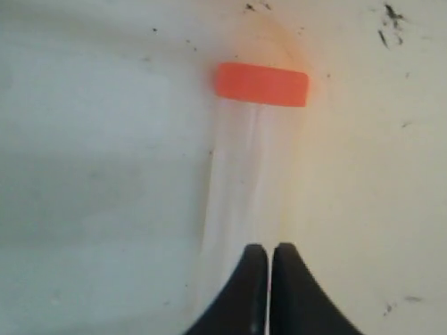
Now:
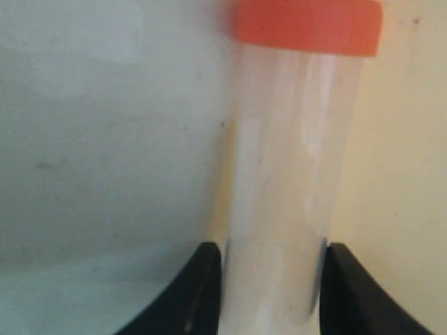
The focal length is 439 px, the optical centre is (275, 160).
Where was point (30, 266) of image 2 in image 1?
[82, 244]
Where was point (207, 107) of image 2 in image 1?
[199, 140]
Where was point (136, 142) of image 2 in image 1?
[151, 163]
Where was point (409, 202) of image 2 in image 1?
[340, 198]
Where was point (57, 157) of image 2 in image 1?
[101, 170]
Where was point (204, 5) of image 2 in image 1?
[194, 75]
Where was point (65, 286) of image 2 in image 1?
[104, 261]
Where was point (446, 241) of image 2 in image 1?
[362, 221]
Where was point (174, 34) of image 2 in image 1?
[174, 93]
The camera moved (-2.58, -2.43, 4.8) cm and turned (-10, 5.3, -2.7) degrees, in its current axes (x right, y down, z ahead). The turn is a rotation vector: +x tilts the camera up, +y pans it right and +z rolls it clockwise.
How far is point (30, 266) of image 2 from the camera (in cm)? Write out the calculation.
Same point in image 1: (82, 244)
Lens distortion: small
Corrected for the turn = (82, 244) rotated by (10, -5.3, 2.7) degrees = (33, 158)
Disparity in y = 158 - 266 = -108 px
Pixels from centre = 158 - 160 = -2 px
Depth = (focal length · move down - pixels from centre · move ahead) / disparity = (439 · (-2.43) - (-2) · 4.8) / (-108) = (-1066.77 - (-9.6)) / (-108) = -1057.17 / (-108) = 9.8 cm
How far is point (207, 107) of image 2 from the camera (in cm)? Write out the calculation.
Same point in image 1: (199, 140)
Lens distortion: small
Corrected for the turn = (199, 140) rotated by (10, -5.3, 2.7) degrees = (157, 56)
Disparity in y = 56 - 107 = -51 px
Pixels from centre = 56 - 160 = -104 px
Depth = (focal length · move down - pixels from centre · move ahead) / disparity = (439 · (-2.43) - (-104) · 4.8) / (-51) = (-1066.77 - (-499.2)) / (-51) = -567.57 / (-51) = 11.1 cm
